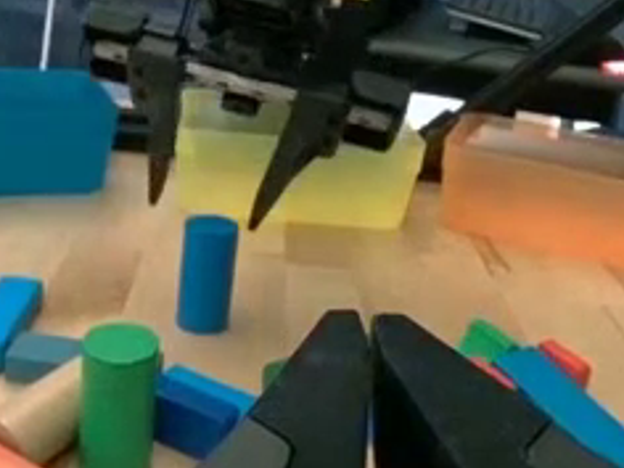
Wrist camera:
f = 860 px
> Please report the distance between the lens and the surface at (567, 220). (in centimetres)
64.0
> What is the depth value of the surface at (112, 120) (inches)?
24.7
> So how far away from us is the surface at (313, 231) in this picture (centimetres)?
63.4
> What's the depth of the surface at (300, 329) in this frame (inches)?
19.4
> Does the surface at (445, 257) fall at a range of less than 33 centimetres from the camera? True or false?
false
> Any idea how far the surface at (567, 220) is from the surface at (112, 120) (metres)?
0.344
